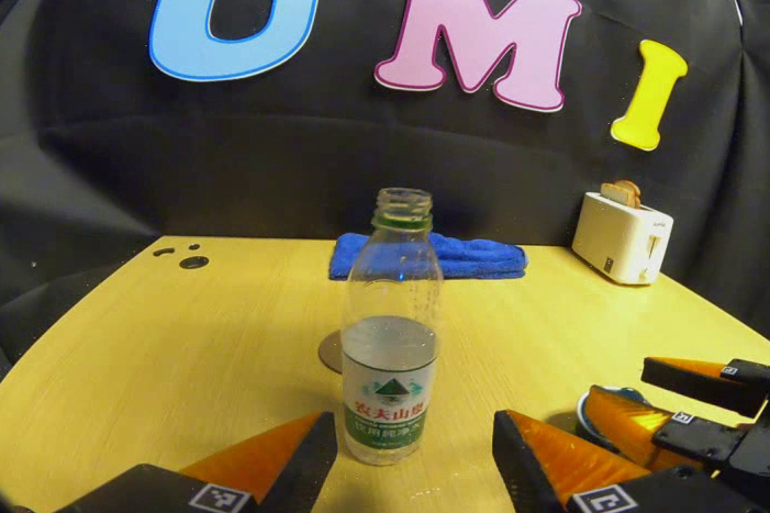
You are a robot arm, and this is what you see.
(1) Is the bottle at (394, 274) under 20 millimeters across? (yes/no)
Solution: No
(2) When the blue towel at (473, 257) is moved over to the bottle at (394, 274), does it end up farther from the camera or closer to it?
Solution: Closer
